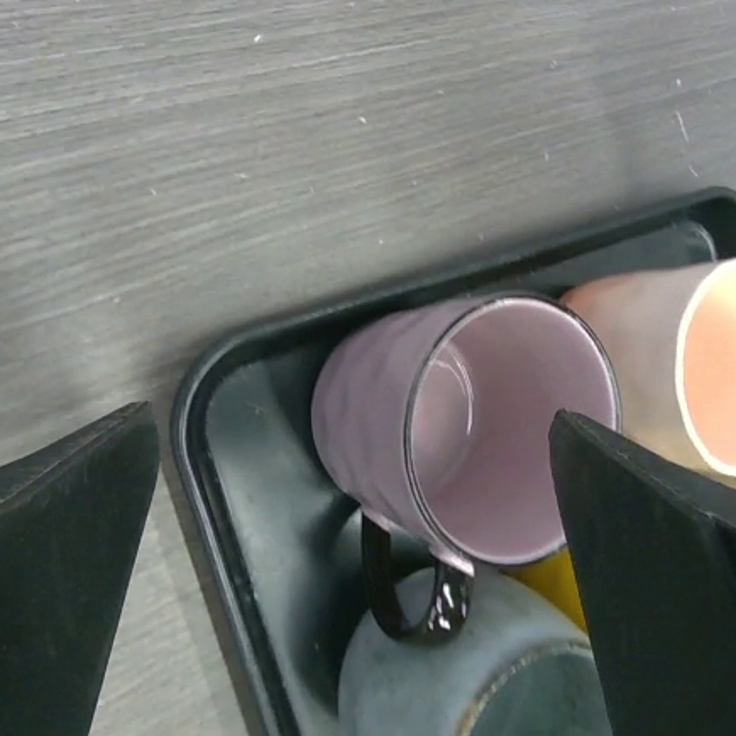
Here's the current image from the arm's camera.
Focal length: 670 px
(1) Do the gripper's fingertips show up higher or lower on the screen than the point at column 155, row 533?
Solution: higher
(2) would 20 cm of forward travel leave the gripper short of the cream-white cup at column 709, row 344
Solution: nope
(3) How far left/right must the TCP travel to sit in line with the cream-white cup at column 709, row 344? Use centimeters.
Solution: 16.0 cm to the right
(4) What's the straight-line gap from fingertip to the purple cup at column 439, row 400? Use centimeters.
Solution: approximately 14.0 cm
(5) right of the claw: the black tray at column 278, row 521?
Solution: nope
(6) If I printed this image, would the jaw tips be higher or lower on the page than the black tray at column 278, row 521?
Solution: higher
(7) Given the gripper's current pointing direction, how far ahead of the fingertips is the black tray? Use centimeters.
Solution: approximately 3.1 cm
